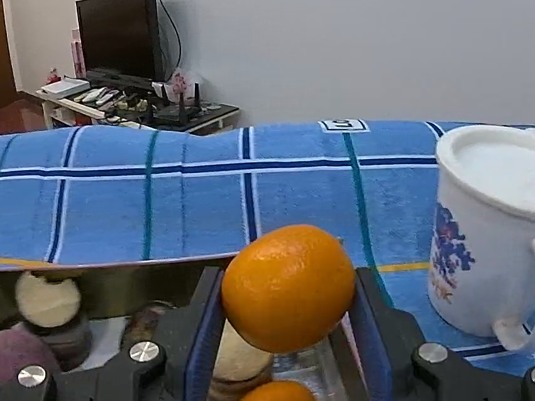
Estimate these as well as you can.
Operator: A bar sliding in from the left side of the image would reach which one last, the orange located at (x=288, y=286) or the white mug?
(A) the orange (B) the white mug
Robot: (B)
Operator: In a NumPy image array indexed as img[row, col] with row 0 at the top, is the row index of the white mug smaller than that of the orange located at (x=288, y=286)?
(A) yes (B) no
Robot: (A)
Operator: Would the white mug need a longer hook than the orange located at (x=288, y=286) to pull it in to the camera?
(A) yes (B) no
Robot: (A)
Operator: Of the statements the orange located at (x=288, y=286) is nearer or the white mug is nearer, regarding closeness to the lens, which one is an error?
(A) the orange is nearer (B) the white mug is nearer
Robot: (B)
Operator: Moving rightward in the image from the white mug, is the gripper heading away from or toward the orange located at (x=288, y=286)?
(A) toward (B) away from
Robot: (B)
